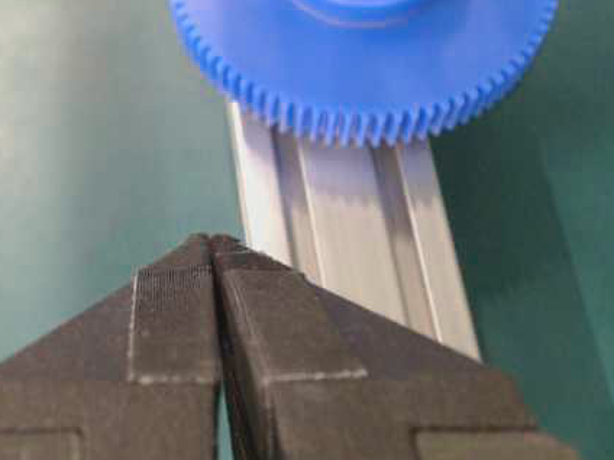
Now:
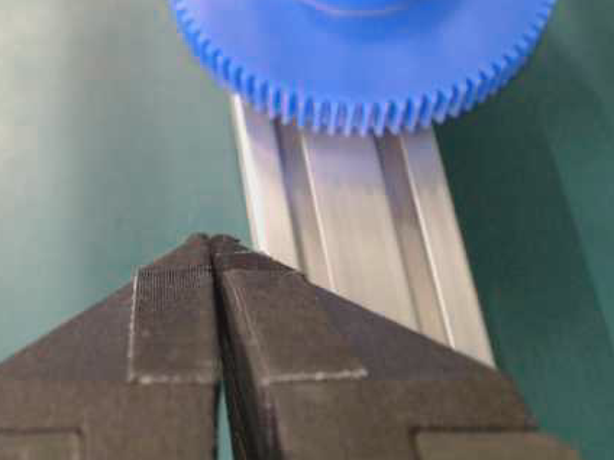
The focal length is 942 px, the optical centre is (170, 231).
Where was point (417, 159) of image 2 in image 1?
[413, 171]
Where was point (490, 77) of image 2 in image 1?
[486, 91]
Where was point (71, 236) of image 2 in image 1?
[67, 239]
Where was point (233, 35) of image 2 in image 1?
[233, 43]
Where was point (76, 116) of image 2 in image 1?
[73, 119]
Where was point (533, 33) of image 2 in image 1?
[530, 49]
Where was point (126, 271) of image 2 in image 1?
[124, 273]
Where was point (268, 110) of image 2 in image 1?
[266, 119]
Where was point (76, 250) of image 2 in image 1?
[71, 254]
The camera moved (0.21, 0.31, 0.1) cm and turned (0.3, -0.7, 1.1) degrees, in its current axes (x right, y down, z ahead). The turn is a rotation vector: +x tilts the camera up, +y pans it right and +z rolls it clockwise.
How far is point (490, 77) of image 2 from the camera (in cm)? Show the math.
Match in image 1: (486, 91)
Lens distortion: small
Corrected for the turn = (486, 91) rotated by (-0.3, 0.7, -1.1) degrees = (496, 89)
Parallax in y = 89 - 77 = 12 px
Pixels from centre = 89 - 231 = -142 px
Depth = (focal length · move down - pixels from centre · move ahead) / parallax = (942 · 0.31 - (-142) · 0.1) / 12 = (292.02 - (-14.2)) / 12 = 306.22 / 12 = 25.5 cm
